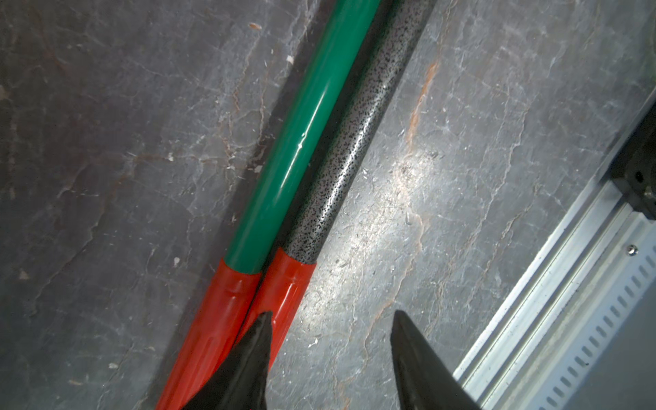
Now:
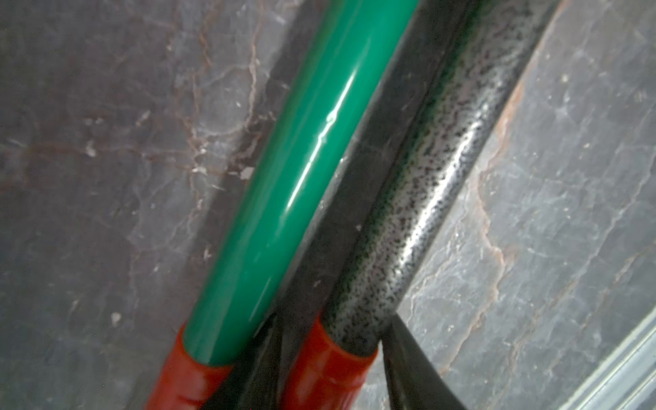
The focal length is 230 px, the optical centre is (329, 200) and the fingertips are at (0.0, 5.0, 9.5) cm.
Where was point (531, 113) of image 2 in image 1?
[426, 130]
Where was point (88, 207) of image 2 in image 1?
[166, 190]
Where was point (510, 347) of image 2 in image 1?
[436, 285]
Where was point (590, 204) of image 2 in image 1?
[475, 185]
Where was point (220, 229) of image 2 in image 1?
[242, 202]
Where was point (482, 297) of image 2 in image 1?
[411, 248]
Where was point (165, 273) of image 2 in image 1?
[208, 231]
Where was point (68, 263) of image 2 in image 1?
[151, 224]
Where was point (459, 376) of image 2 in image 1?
[402, 307]
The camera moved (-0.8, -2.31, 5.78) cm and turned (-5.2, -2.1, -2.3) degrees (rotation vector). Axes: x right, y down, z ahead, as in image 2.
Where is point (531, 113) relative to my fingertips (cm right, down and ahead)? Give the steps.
In image 1: (426, 130)
Lens distortion: small
Without the rotation = (426, 130) rotated by (5.2, 2.1, 2.3) degrees = (443, 109)
Disparity in x = 443 - 531 = -88 px
Pixels from centre = 443 - 329 = 114 px
Depth = (focal length × move right - pixels from centre × move ahead) / disparity = (230 × (-0.8) - 114 × 5.78) / (-88) = (-184 - 658.92) / (-88) = -842.92 / (-88) = 9.6 cm
Right of the camera ≈ 8.4 cm
Down from the camera ≈ -3.4 cm
From the fingertips = (right, down, depth) - fingertips = (8.4, -3.4, 9.6) - (0.0, 5.0, 9.5) = (8.4, -8.4, 0.1) cm
Between the fingers? no
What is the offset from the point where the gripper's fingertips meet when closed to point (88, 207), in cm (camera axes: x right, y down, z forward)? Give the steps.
In image 1: (166, 190)
Lens distortion: small
Without the rotation = (166, 190) rotated by (5.2, 2.1, 2.3) degrees = (178, 163)
Disparity in x = 178 - 88 = 90 px
Pixels from centre = 178 - 329 = -151 px
Depth = (focal length × move right - pixels from centre × move ahead) / disparity = (230 × (-0.8) - (-151) × 5.78) / 90 = (-184 - (-872.78)) / 90 = 688.78 / 90 = 7.7 cm
Right of the camera = (x - centre x) × depth / focal length = (88 - 329) × 7.7 / 230 = -8.1 cm
Down from the camera = (y - centre y) × depth / focal length = (207 - 200) × 7.7 / 230 = 0.2 cm
From the fingertips = (right, down, depth) - fingertips = (-8.1, 0.2, 7.7) - (0.0, 5.0, 9.5) = (-8.1, -4.8, -1.8) cm
Between the fingers? no
